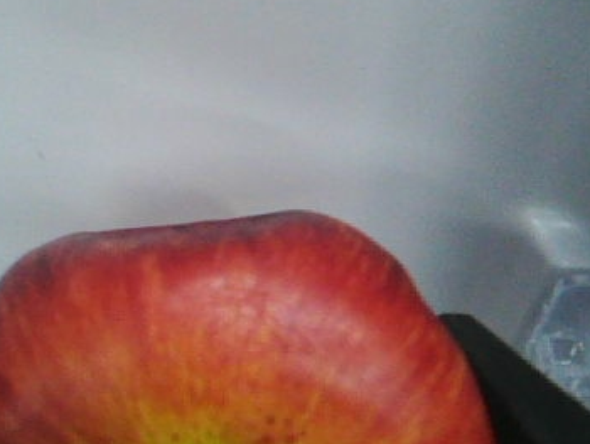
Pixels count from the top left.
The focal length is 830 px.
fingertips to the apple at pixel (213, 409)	3.8 centimeters
